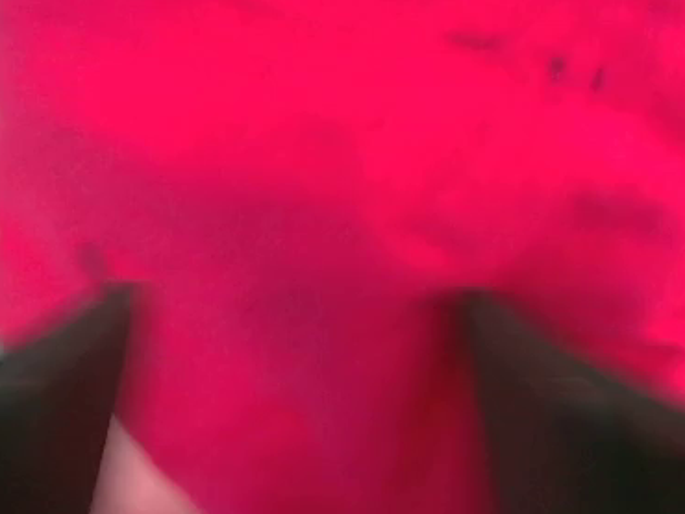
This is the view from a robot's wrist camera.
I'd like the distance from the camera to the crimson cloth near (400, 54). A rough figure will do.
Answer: Roughly 16 centimetres.
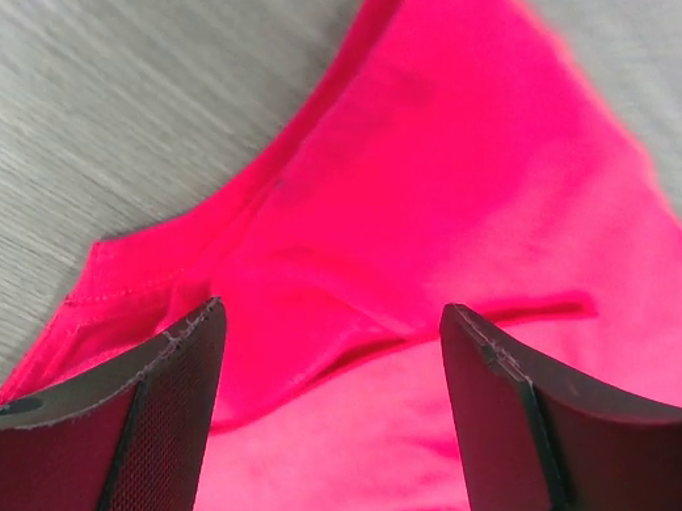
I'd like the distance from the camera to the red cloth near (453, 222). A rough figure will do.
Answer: Roughly 18 centimetres.
